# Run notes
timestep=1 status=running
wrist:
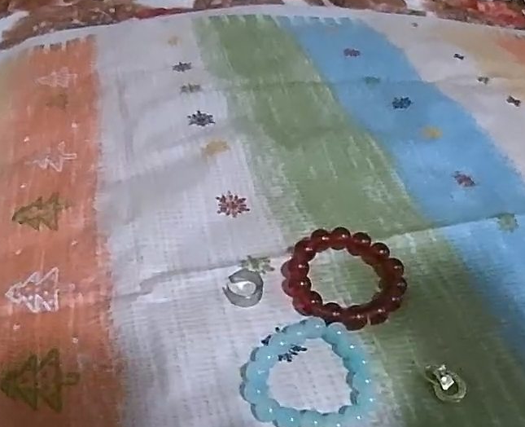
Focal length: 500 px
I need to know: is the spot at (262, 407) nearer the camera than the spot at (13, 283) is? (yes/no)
yes

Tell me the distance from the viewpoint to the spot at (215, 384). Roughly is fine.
237 mm

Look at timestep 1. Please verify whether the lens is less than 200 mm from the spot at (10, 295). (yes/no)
no

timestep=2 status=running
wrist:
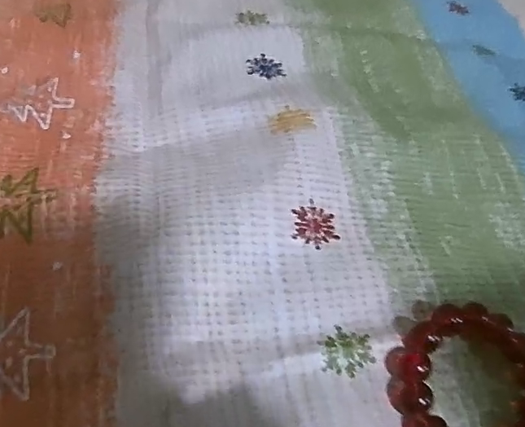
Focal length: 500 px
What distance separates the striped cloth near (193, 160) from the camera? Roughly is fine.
229 mm

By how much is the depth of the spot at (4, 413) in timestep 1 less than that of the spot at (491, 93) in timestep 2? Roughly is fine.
103 mm

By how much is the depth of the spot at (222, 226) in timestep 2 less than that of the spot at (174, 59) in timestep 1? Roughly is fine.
303 mm

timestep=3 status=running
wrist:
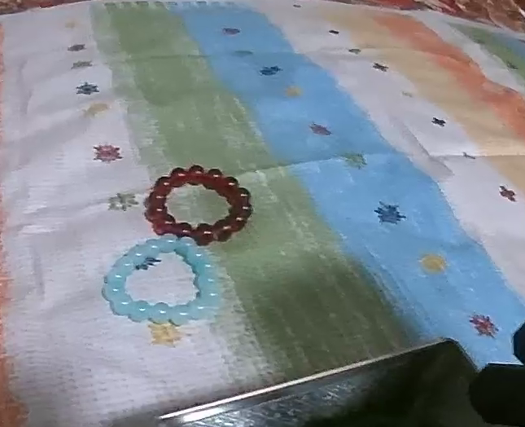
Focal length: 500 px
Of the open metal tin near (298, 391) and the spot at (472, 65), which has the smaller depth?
the open metal tin near (298, 391)

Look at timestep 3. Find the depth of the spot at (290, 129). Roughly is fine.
447 mm

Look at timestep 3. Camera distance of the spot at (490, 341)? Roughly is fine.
294 mm

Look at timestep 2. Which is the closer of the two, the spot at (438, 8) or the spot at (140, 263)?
the spot at (140, 263)

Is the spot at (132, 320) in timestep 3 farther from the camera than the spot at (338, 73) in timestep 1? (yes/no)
no

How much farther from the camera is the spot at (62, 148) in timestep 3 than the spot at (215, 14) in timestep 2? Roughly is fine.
65 mm

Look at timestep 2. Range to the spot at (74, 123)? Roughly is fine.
235 mm

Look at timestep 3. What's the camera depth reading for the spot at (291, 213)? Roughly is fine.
359 mm

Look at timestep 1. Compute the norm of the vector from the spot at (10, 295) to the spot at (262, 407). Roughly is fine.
167 mm

